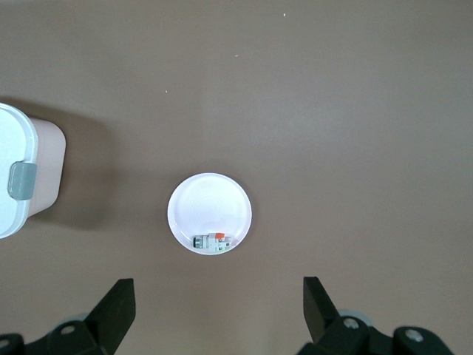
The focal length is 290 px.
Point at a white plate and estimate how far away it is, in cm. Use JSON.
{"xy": [209, 203], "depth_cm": 63.6}
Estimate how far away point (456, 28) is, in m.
0.59
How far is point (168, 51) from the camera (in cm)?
60.1
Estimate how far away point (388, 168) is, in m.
0.63
